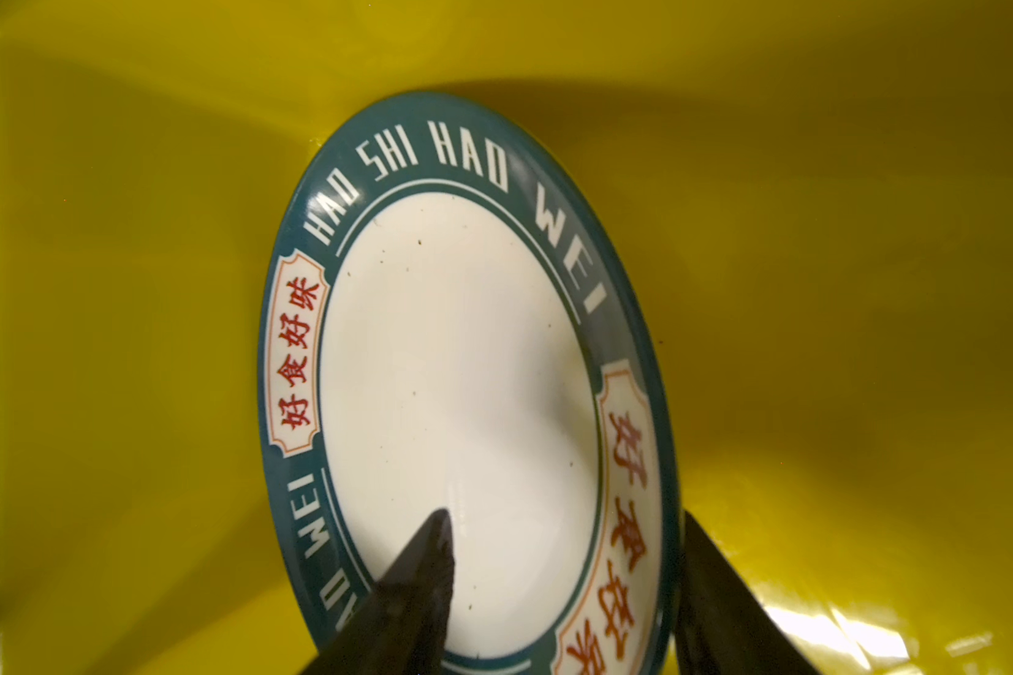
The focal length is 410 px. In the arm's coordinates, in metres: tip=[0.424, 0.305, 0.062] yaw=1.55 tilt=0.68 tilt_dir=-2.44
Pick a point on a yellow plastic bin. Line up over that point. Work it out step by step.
Yellow plastic bin: pixel (956, 232)
Spot straight below the gripper: (586, 504)
Error right in the image ~ 0.082 m
Error up in the image ~ 0.065 m
Image right, in the arm's axes = (cos(yaw), sin(yaw)) = (cos(1.55), sin(1.55)) = (0.021, 1.000)
Image up, in the arm's axes = (-sin(yaw), cos(yaw)) = (-1.000, 0.021)
Move = error right * image right + error up * image up = 0.082 * (0.021, 1.000) + 0.065 * (-1.000, 0.021) = (-0.063, 0.083) m
Target = tip + move = (0.424, 0.305) + (-0.063, 0.083) = (0.361, 0.388) m
Length of the move = sqrt((-0.063)**2 + 0.083**2) = 0.104 m
Lined up to begin with (within 0.02 m)? 0.104 >= 0.02, so no
